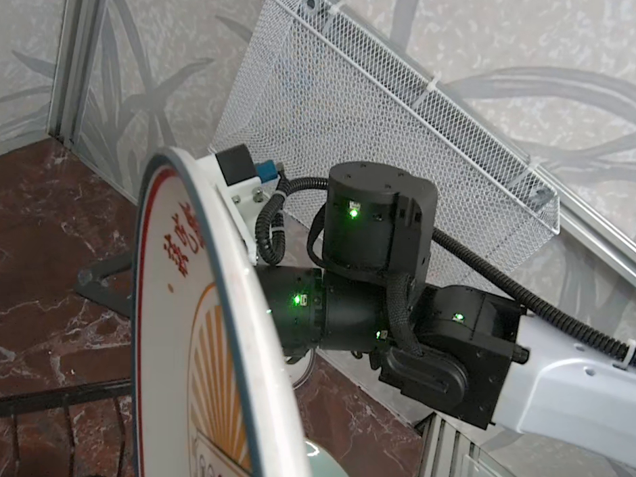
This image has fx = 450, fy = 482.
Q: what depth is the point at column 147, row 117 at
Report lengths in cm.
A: 69.6 cm
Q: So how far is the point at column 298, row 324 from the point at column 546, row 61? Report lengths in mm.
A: 379 mm
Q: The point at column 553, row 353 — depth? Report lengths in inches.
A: 10.5 in
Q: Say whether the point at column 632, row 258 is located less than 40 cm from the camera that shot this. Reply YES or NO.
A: NO
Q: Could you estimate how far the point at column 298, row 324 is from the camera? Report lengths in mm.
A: 312 mm
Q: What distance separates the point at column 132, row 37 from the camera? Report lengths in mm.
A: 649 mm
